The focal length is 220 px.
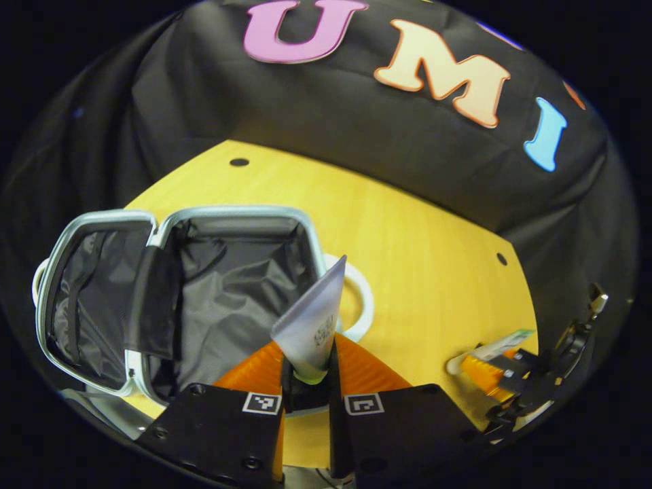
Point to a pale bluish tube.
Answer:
(312,319)

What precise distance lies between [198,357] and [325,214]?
0.382m

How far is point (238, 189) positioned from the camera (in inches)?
18.10

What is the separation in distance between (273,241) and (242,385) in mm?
296

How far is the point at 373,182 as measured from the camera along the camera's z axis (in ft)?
2.002

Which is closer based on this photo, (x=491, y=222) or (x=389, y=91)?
(x=389, y=91)

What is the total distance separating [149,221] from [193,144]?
58.1cm

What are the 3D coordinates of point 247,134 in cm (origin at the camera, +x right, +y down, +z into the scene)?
(-24.5, -40.0, 57.9)

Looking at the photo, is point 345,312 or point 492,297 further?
point 492,297

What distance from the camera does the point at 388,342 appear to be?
29.5 centimetres

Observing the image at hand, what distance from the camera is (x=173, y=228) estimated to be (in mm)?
269

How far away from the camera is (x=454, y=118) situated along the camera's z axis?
1.266 ft

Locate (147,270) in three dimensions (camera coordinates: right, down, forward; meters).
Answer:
(-0.220, 0.036, 0.201)

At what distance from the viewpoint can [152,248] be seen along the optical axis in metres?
0.222

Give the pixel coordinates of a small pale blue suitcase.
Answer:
(104, 224)

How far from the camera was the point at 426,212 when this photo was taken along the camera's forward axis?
22.64 inches

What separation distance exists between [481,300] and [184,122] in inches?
43.36

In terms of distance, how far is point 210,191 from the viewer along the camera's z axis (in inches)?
17.13
